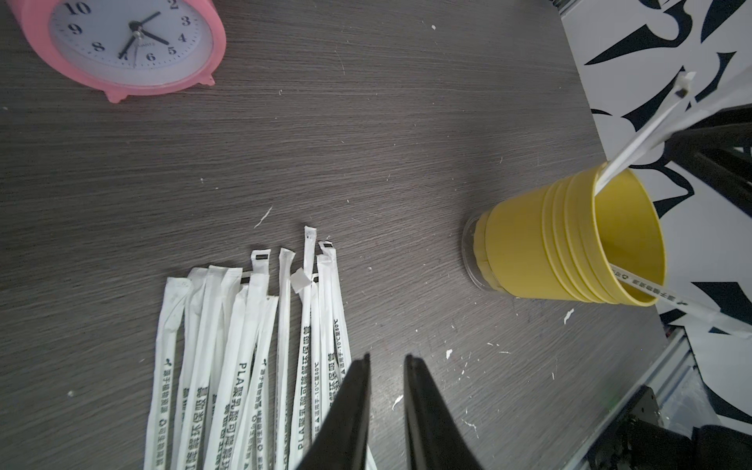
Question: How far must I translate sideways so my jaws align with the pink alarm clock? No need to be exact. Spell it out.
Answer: one hundred seventy-three millimetres to the left

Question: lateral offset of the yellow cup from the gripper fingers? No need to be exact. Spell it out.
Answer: one hundred fifty-four millimetres to the right

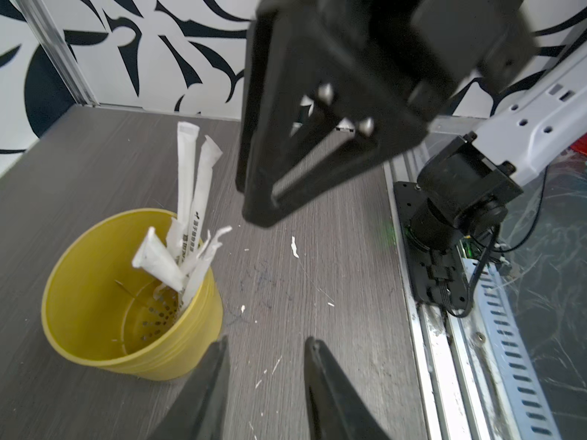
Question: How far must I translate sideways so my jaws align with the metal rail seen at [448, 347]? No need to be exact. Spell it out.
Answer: two hundred twenty-three millimetres to the right

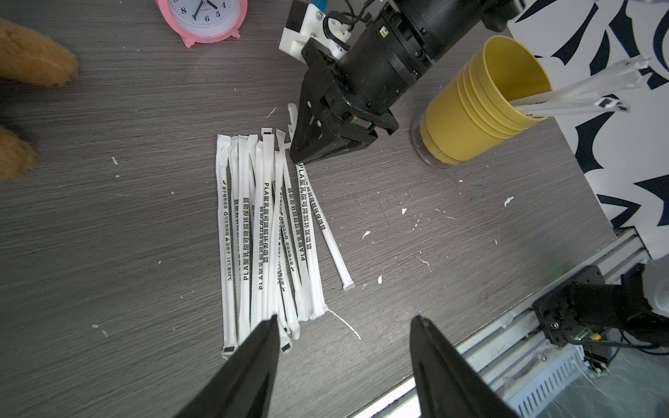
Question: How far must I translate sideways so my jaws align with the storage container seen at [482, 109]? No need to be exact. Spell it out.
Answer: one hundred seventy millimetres to the right

